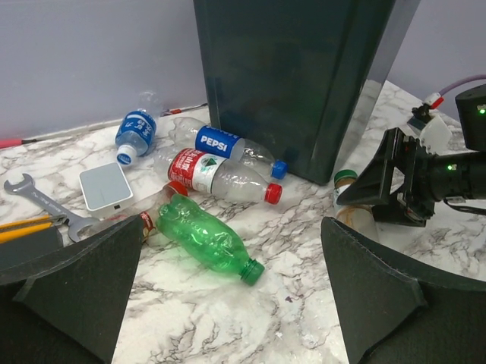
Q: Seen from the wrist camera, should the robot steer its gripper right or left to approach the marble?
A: left
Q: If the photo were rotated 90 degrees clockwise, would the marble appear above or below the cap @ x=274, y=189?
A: above
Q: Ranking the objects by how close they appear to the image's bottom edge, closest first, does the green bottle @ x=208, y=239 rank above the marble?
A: no
